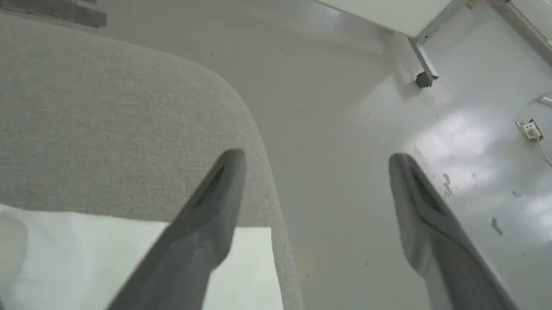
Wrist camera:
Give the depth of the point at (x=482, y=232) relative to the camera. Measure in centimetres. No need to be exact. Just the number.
116

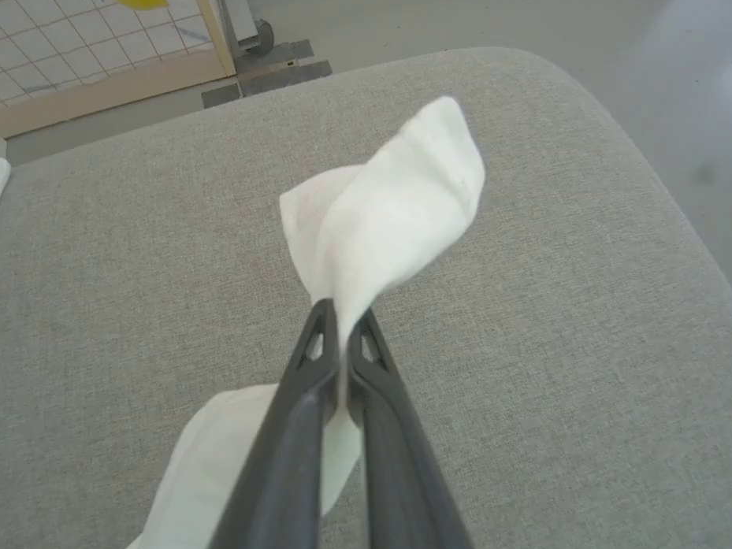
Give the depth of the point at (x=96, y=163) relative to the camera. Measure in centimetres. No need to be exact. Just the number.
23

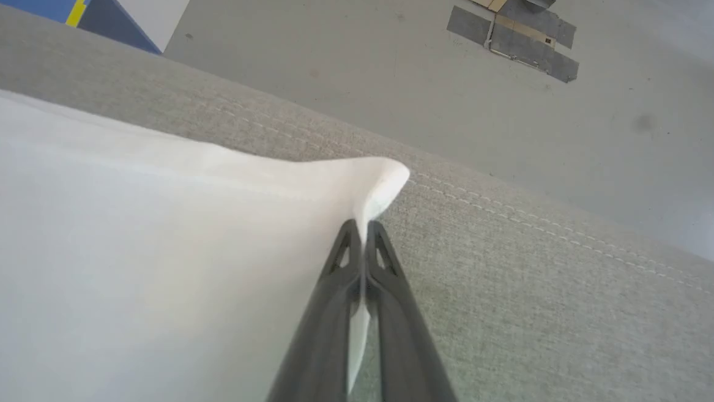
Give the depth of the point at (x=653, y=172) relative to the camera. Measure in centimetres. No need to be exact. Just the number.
53

